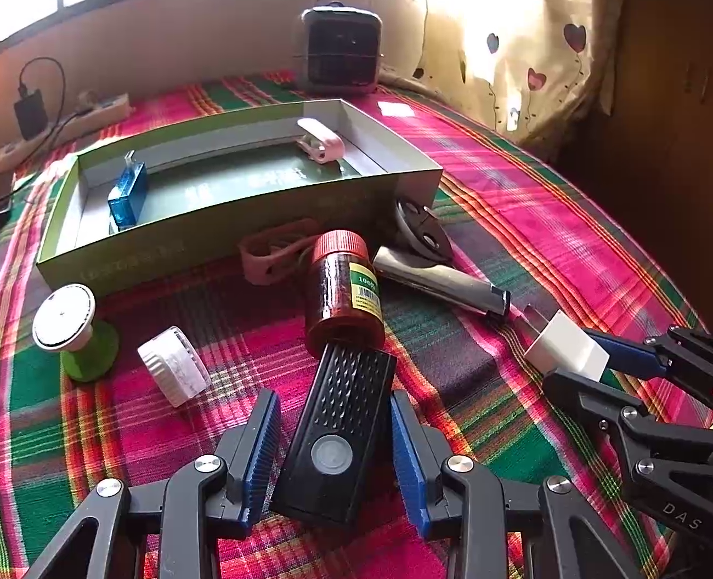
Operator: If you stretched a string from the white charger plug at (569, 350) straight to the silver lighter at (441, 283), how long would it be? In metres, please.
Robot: 0.074 metres
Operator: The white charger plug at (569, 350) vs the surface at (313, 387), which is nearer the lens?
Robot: the surface at (313, 387)
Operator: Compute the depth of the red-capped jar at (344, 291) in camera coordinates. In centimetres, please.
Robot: 12.9 centimetres
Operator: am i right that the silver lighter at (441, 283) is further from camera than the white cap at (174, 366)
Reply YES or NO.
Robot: YES
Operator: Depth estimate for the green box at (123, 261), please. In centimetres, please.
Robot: 13.6 centimetres
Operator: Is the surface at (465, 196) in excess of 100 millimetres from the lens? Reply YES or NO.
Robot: YES
